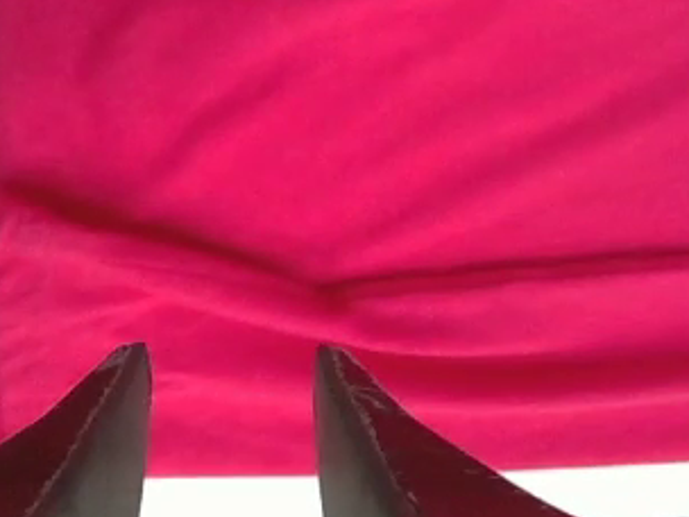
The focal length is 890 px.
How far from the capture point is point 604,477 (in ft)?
1.197

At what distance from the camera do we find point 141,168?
262mm

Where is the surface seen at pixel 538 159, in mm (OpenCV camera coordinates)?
(60, -30, 277)

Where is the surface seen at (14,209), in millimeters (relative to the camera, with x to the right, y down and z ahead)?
(-103, -15, 264)

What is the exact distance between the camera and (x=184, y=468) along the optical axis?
1.111ft

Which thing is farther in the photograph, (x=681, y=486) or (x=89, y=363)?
(x=681, y=486)

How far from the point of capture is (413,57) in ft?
0.832

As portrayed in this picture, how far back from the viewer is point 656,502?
1.241ft

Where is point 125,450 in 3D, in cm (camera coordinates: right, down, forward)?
(-2.9, 2.6, 11.5)

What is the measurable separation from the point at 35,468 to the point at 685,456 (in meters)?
0.321

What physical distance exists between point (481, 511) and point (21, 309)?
0.239 meters

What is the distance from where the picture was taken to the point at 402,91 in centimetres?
25.9

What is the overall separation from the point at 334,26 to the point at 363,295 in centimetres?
9.4

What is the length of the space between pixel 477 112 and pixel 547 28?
3.1 cm

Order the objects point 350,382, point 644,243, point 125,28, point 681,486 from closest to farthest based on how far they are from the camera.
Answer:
1. point 350,382
2. point 125,28
3. point 644,243
4. point 681,486

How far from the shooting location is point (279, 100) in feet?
0.842

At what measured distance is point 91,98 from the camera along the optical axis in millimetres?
249

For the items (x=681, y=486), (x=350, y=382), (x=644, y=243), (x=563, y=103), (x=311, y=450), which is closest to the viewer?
(x=350, y=382)

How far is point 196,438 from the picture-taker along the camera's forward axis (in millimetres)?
327

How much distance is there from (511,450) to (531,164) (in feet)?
0.401

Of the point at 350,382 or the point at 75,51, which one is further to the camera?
the point at 75,51

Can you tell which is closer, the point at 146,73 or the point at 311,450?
the point at 146,73

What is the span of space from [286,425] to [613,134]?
0.500 feet
